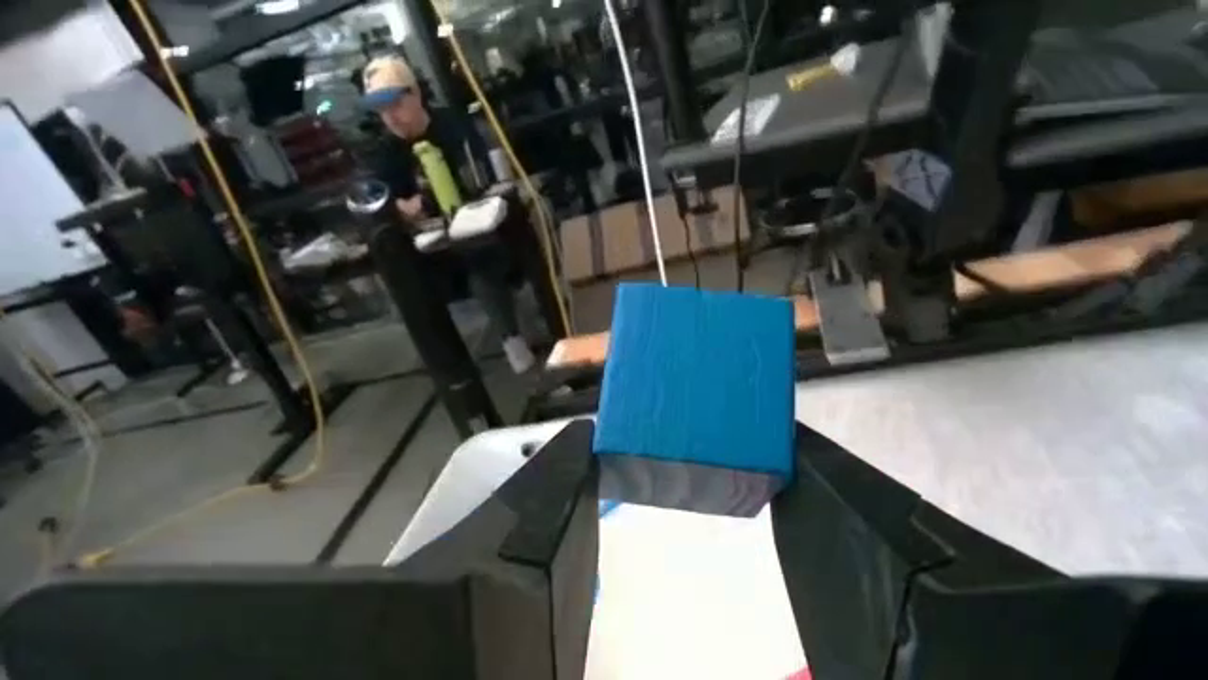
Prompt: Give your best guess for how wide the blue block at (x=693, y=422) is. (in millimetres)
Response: It's about 30 millimetres across.

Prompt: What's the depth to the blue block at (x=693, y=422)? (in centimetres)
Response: It's about 9.4 centimetres away.

